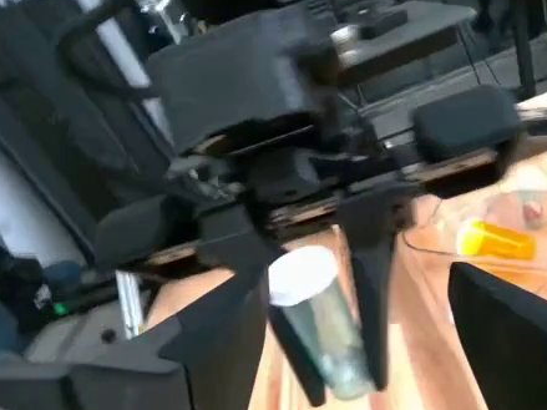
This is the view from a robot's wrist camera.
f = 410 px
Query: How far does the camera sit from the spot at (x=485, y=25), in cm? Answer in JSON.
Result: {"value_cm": 299.2}
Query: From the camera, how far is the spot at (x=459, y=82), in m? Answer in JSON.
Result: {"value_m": 2.986}
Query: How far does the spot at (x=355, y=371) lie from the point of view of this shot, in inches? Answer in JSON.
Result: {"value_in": 6.7}
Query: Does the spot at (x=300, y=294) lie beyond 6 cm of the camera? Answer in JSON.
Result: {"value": true}
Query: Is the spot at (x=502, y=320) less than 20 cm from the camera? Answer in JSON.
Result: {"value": true}
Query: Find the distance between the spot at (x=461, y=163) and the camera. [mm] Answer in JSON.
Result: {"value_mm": 161}
